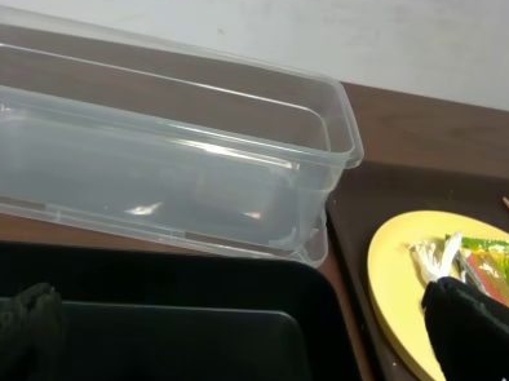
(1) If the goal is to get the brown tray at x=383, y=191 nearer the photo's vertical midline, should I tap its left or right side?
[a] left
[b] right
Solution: b
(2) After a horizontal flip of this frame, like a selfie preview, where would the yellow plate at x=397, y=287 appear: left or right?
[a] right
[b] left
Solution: b
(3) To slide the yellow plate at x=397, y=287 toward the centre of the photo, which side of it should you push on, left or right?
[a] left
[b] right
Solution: b
